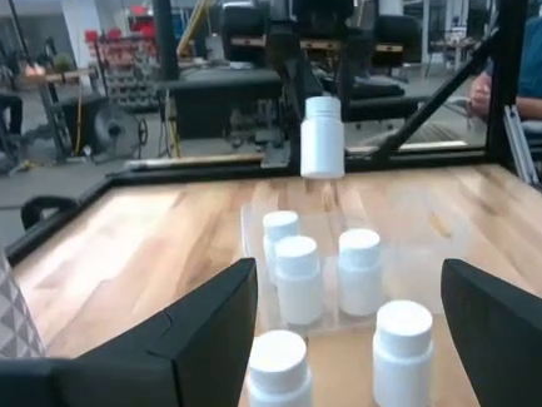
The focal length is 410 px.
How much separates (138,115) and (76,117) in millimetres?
488

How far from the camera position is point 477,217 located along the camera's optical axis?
0.535 m

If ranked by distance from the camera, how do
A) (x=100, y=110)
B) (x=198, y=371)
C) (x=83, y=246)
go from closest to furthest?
(x=198, y=371), (x=83, y=246), (x=100, y=110)

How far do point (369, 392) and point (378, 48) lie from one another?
299 millimetres

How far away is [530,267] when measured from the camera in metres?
0.417

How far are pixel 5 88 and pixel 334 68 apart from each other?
4.122 metres

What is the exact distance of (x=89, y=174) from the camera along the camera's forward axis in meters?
3.255

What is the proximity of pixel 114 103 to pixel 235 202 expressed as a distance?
11.276 feet

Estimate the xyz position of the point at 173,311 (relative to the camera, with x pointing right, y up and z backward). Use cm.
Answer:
(-1.8, -2.0, -7.7)

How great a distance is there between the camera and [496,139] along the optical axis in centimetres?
70.8

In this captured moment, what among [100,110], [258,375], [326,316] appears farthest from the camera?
[100,110]

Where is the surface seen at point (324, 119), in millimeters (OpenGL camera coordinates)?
(47, 72, -344)

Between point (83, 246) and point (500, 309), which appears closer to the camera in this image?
point (500, 309)

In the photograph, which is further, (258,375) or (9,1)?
(9,1)

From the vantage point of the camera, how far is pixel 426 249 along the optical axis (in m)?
0.462

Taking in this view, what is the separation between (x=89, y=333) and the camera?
397 mm

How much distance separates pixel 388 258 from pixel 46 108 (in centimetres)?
385.1

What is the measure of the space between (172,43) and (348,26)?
78.9cm

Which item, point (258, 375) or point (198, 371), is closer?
point (198, 371)

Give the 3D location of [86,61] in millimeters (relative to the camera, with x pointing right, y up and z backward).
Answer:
(-1668, 1293, -3889)

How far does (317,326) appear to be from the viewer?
0.360m

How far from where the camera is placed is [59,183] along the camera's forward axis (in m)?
3.118

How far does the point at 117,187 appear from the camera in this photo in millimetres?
781
